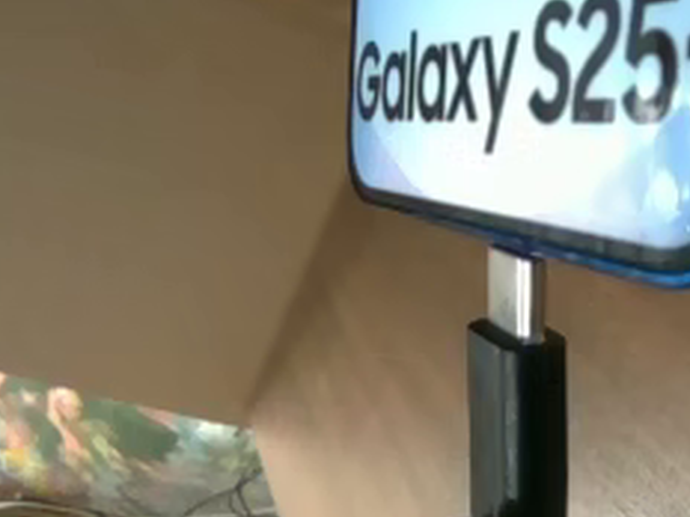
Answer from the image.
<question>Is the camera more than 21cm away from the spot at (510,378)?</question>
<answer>No.</answer>
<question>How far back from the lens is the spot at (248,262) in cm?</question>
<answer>91</answer>
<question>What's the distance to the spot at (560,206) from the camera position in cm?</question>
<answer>6</answer>
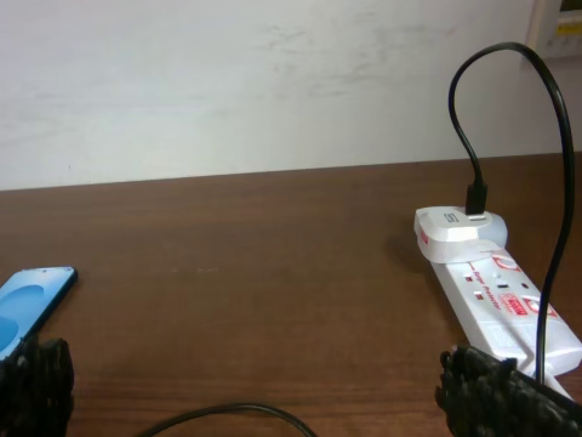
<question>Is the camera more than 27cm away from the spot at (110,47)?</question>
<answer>Yes.</answer>
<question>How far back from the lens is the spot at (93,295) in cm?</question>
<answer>39</answer>
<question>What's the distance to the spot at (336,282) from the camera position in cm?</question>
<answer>39</answer>
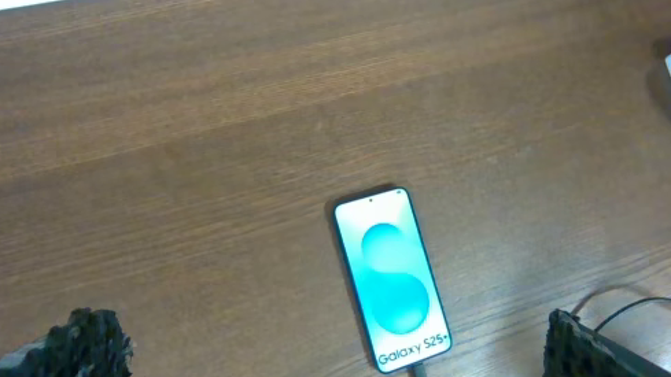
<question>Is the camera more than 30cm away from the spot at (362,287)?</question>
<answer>Yes.</answer>
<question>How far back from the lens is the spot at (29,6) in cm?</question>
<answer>39</answer>
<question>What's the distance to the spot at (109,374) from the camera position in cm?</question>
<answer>9</answer>
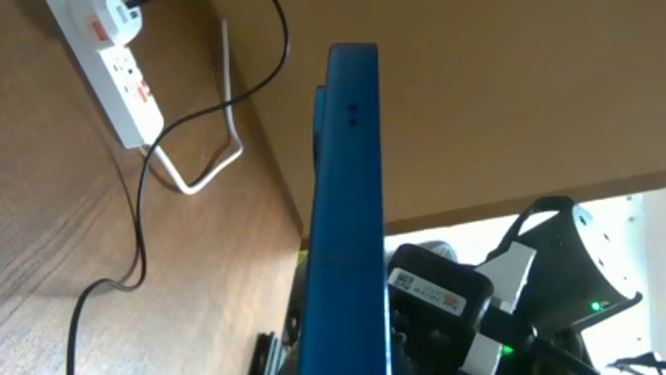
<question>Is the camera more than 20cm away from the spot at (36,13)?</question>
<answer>Yes.</answer>
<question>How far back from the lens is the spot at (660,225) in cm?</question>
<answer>280</answer>
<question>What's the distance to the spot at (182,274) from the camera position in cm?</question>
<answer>61</answer>
